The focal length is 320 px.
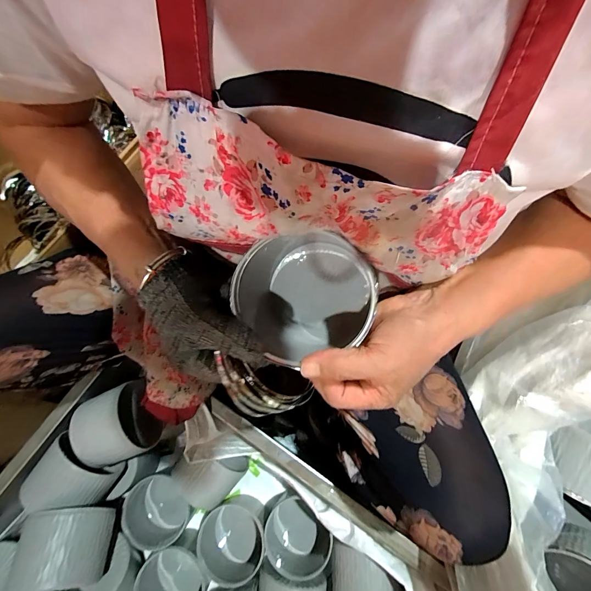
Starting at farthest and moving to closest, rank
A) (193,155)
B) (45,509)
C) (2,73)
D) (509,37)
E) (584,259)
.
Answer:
(45,509), (584,259), (2,73), (193,155), (509,37)

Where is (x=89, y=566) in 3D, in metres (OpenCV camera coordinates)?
(-0.268, 0.353, 0.418)

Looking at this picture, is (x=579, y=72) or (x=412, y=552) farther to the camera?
(x=412, y=552)

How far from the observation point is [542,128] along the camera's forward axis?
14.4 centimetres

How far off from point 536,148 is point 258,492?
0.656m

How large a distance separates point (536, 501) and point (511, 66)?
42.7 cm

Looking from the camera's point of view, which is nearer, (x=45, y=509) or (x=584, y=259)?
(x=584, y=259)

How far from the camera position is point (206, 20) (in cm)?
13.3

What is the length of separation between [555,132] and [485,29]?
57 millimetres

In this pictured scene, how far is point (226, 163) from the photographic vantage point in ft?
0.575

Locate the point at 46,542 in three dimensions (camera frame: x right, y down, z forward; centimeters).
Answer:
(-30.9, 30.6, 39.8)

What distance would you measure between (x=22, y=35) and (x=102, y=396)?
1.466ft

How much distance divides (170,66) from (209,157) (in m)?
0.043

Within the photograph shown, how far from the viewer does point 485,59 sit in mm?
126

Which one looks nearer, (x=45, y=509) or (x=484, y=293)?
(x=484, y=293)

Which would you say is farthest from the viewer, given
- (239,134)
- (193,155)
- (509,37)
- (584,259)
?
(584,259)

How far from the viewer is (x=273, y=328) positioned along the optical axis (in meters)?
0.322

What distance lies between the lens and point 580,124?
0.140 metres

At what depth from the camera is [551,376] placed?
0.335 metres

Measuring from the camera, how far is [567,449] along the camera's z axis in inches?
15.14

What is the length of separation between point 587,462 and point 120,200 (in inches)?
22.32

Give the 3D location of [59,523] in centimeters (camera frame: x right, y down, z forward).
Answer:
(-30.3, 29.3, 41.2)

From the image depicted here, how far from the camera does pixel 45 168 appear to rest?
26.9 cm
